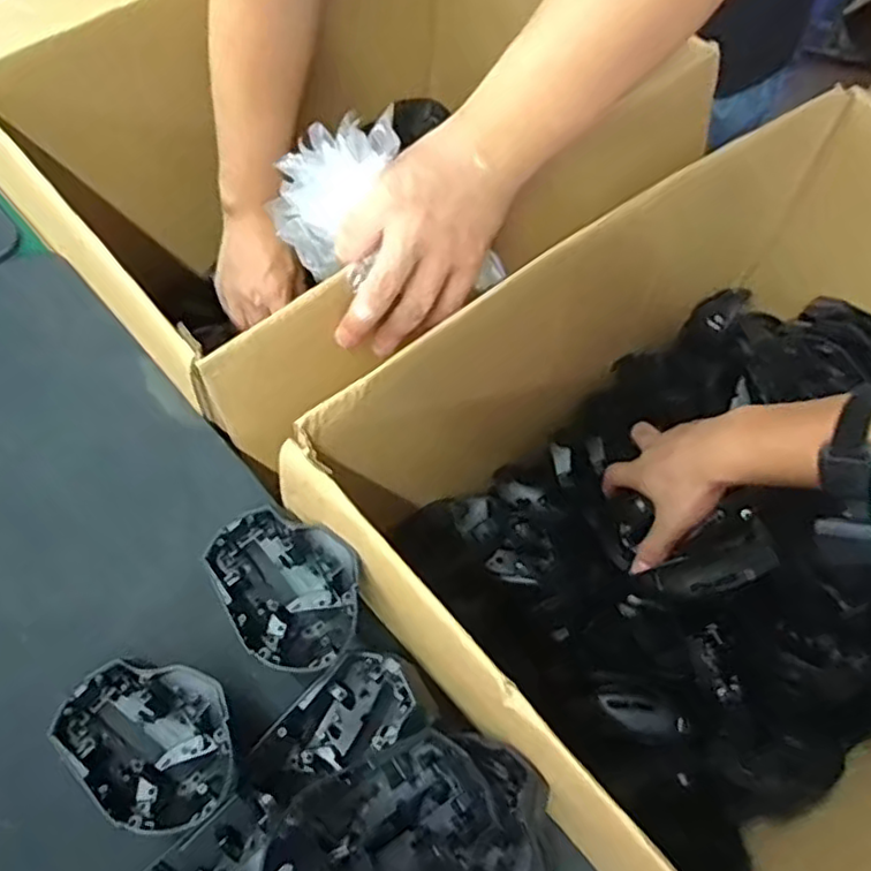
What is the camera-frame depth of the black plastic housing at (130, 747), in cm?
37.4
